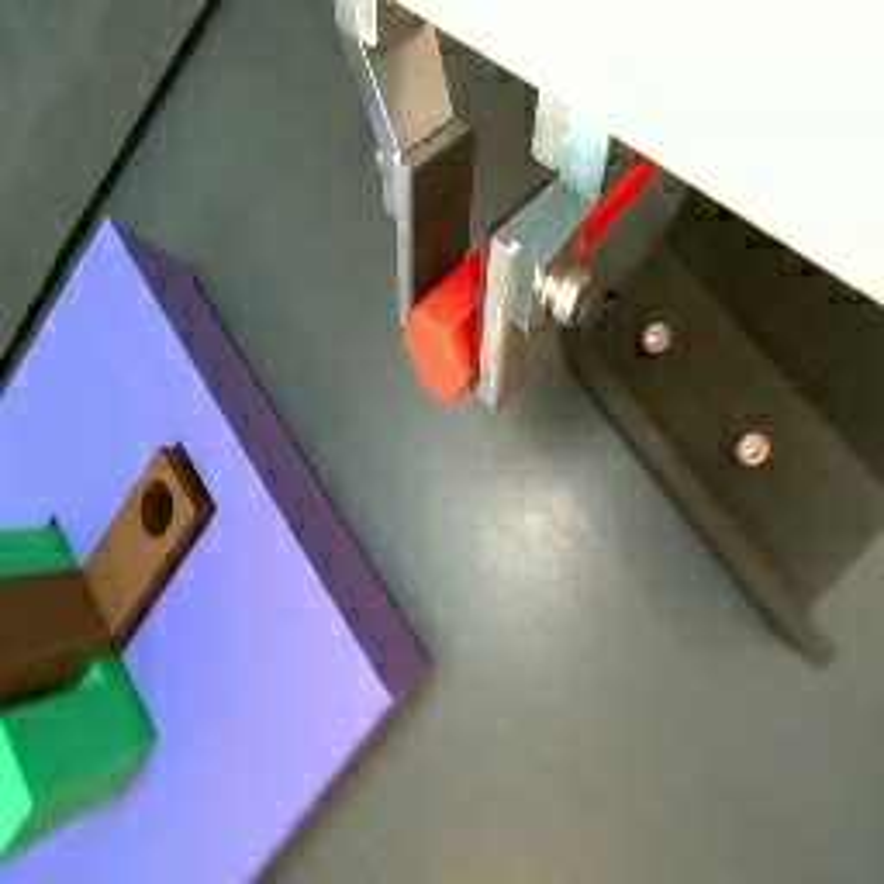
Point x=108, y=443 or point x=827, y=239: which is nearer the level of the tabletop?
point x=108, y=443
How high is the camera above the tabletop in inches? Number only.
10.0
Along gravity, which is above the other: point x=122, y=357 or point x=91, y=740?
point x=91, y=740
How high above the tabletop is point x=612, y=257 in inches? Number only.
0.0
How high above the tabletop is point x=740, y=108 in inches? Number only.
7.4
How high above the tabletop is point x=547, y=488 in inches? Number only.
0.0
